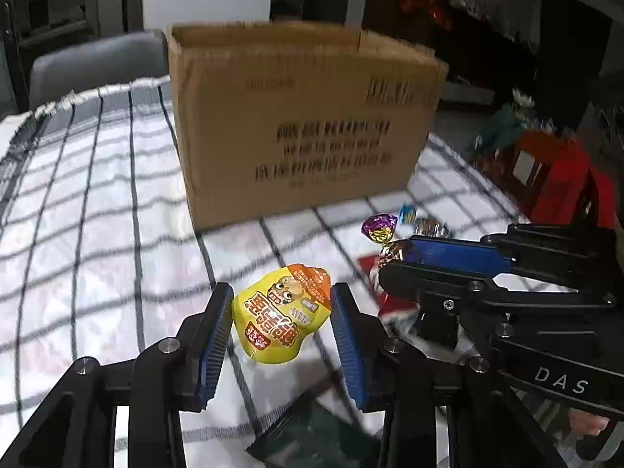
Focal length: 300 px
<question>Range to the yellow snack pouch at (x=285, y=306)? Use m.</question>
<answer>approximately 0.110 metres</answer>
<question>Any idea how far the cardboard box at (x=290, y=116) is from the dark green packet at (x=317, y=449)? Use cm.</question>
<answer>approximately 21.1 centimetres</answer>
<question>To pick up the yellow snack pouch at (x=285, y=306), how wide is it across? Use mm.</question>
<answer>approximately 30 millimetres</answer>
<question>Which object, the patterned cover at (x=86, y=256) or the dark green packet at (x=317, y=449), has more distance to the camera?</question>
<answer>the patterned cover</answer>
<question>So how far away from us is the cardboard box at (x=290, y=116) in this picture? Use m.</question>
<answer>approximately 0.195 metres</answer>
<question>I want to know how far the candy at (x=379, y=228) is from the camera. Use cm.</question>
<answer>approximately 26.5 centimetres</answer>
